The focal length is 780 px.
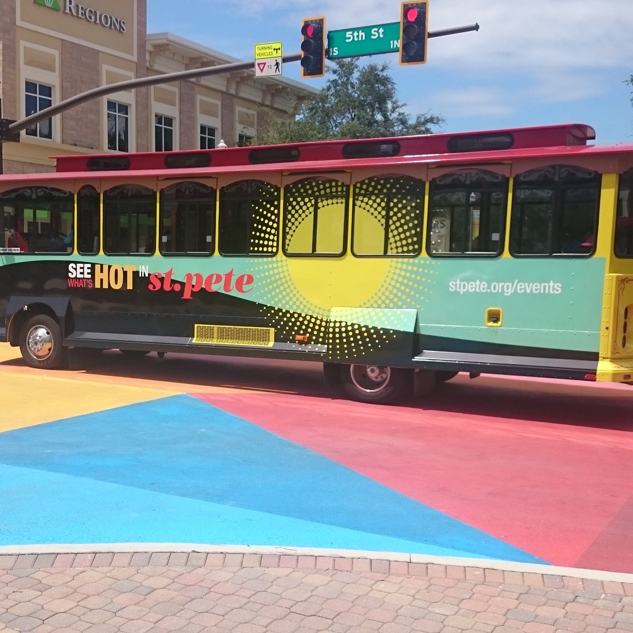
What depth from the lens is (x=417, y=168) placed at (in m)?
9.59

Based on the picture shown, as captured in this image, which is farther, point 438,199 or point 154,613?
point 438,199

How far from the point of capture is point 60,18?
2947 centimetres

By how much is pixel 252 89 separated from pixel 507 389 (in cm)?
3201

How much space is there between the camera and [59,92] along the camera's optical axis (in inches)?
1167

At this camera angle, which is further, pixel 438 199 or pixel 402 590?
pixel 438 199

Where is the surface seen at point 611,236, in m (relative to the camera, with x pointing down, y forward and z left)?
(-0.88, 8.59, -3.24)

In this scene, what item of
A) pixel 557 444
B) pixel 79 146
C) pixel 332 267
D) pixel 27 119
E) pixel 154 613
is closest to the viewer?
pixel 154 613

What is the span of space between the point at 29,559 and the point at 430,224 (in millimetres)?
6364

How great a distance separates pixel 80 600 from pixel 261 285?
6874 mm

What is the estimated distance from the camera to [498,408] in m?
10.1

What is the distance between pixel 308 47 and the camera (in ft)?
48.8

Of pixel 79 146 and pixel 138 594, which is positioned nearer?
pixel 138 594

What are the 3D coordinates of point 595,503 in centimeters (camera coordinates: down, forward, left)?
(149, 622, -223)

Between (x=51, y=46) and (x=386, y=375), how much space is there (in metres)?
24.4

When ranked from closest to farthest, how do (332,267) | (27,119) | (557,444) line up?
(557,444), (332,267), (27,119)

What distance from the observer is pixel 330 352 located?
10.2 metres

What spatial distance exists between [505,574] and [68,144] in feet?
94.6

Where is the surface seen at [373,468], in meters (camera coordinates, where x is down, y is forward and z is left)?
(1.38, 7.12, -0.52)

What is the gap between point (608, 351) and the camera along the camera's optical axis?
8609 mm

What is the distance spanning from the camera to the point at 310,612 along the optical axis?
4055 millimetres

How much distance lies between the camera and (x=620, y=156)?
8.48 meters

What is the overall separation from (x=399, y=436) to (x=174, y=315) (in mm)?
4455
